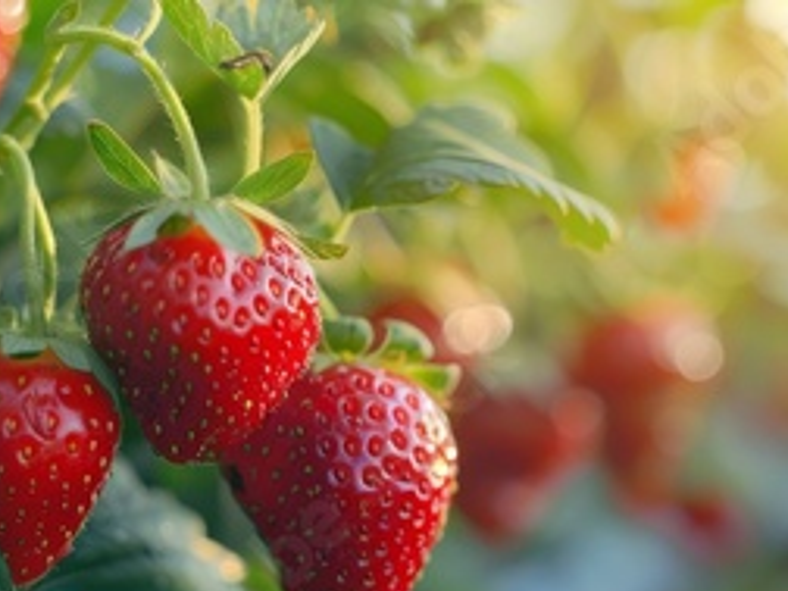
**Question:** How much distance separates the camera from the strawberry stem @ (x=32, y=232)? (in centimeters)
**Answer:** 40.9 centimeters

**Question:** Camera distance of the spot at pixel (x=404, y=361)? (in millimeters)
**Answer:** 459 millimeters

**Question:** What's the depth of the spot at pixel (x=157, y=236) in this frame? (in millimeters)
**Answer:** 409 millimeters

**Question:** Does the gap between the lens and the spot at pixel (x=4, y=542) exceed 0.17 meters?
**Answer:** Yes

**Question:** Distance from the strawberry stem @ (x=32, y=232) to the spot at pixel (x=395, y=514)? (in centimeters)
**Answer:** 6.4 centimeters

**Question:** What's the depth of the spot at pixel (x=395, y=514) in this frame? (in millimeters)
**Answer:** 434 millimeters

